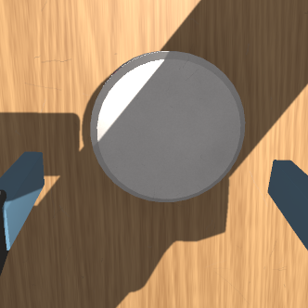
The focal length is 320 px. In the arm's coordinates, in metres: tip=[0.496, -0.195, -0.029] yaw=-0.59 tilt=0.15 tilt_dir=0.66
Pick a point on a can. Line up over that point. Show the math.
Can: at (167, 126)
Spot straight below the gripper: (151, 153)
Offset right in the image ~ 0.008 m
Offset up in the image ~ 0.015 m
Image right, in the arm's axes = (cos(yaw), sin(yaw)) = (cos(-0.59), sin(-0.59)) = (0.831, -0.556)
Image up, in the arm's axes = (-sin(yaw), cos(yaw)) = (0.556, 0.831)
Move = offset right * image right + offset up * image up = 0.008 * (0.831, -0.556) + 0.015 * (0.556, 0.831) = (0.015, 0.008) m
Target = tip + move = (0.496, -0.195) + (0.015, 0.008) = (0.511, -0.187) m
Length of the move = sqrt(0.015**2 + 0.008**2) = 0.017 m
Lined up to begin with (within 0.02 m)? 0.017 < 0.02, so yes
